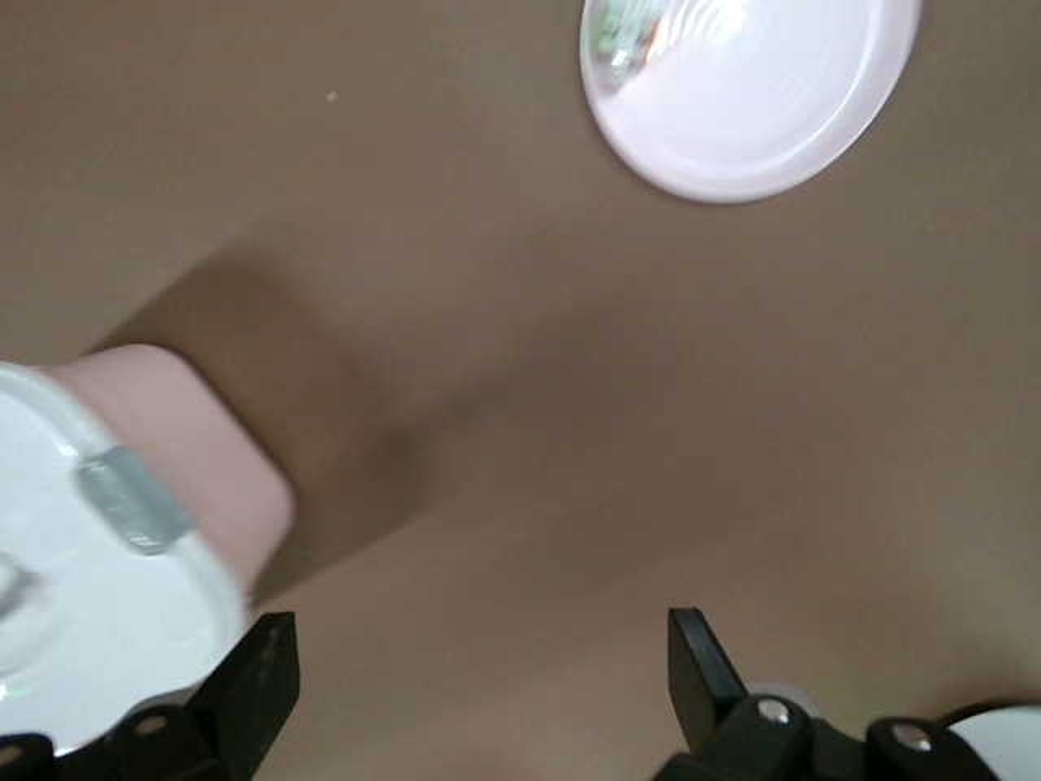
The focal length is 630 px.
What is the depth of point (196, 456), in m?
0.431
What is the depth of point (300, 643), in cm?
58.8
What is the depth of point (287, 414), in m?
0.502
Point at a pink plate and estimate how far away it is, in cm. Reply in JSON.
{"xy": [749, 90], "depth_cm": 38.0}
